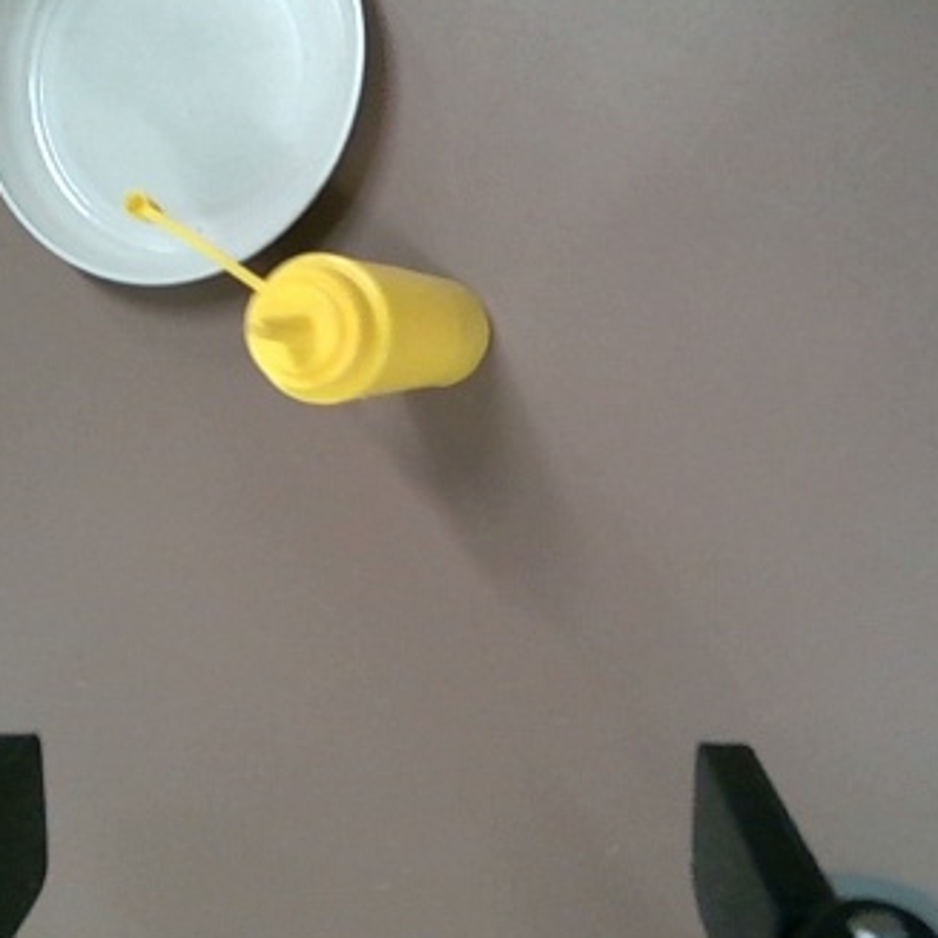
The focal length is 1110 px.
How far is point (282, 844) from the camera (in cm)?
50.3
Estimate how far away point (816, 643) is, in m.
0.44
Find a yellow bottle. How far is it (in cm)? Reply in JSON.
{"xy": [339, 328], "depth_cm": 33.8}
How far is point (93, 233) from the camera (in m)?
0.52
